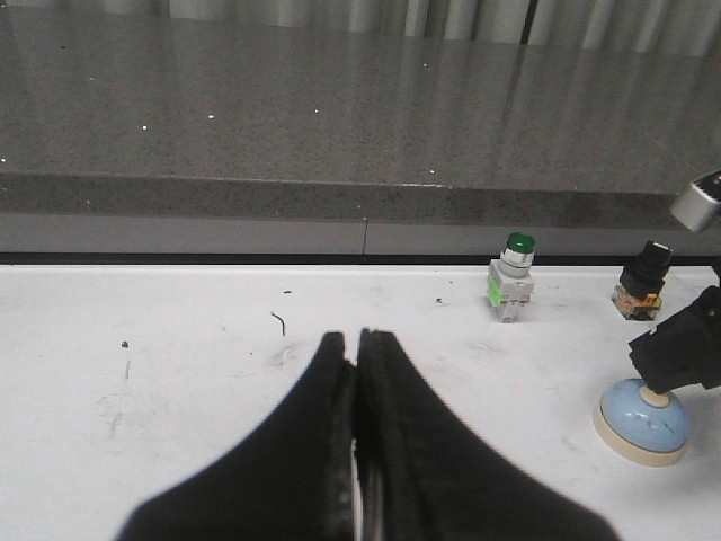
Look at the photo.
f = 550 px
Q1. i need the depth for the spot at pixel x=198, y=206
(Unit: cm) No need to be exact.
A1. The spot at pixel x=198, y=206 sits about 51 cm away.

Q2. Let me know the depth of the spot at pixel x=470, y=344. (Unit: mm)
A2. It's roughly 485 mm from the lens.

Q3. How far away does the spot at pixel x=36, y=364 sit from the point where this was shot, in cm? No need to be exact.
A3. Estimated at 42 cm.

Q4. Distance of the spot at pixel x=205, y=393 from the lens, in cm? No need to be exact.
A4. Estimated at 41 cm.

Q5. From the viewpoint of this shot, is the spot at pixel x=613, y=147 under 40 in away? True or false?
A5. true

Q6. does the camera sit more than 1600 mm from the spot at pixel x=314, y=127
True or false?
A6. false

